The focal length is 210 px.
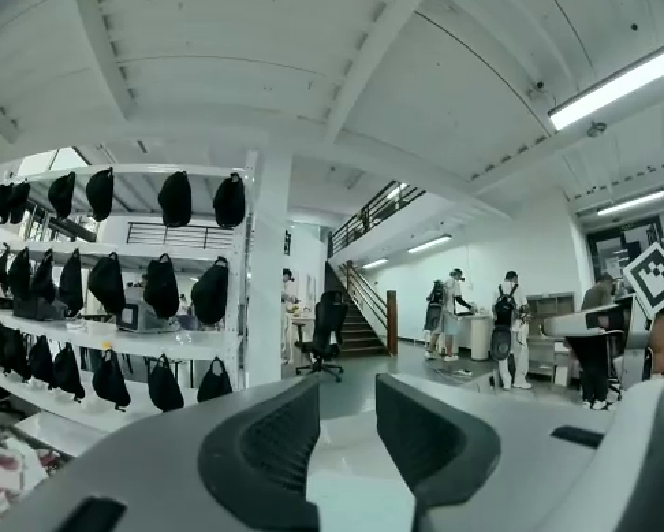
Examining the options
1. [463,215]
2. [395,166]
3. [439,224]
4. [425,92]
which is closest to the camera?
[425,92]

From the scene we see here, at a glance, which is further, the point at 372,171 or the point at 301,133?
the point at 372,171

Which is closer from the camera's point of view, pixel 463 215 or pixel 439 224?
pixel 463 215

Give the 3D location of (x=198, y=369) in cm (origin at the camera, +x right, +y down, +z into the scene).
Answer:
(-143.1, 108.5, 184.5)

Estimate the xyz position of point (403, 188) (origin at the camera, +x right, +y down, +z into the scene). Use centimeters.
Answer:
(149.7, -166.2, 409.8)

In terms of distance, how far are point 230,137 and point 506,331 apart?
384.6 centimetres

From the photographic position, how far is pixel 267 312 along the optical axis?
1.32m

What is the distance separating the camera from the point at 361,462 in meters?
1.16

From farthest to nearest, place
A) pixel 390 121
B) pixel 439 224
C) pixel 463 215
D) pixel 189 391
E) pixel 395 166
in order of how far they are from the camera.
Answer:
pixel 439 224
pixel 463 215
pixel 395 166
pixel 390 121
pixel 189 391

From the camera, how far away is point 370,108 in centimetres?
155.1

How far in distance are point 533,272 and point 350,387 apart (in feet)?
10.41

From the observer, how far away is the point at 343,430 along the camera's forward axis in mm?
1420

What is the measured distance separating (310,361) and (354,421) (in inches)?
61.72

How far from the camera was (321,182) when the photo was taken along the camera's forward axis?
7087mm

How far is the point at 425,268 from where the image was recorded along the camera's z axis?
15.180 feet

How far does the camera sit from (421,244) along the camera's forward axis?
416.0 centimetres

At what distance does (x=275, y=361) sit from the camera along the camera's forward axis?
4.225 feet

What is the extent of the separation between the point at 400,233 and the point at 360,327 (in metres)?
2.13

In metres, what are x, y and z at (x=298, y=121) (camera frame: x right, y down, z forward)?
(-0.311, -1.316, 1.670)

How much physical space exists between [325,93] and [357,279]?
4.14 meters

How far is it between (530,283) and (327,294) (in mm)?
3109

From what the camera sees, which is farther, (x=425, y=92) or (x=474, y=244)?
(x=474, y=244)

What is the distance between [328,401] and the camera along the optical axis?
5.798 feet
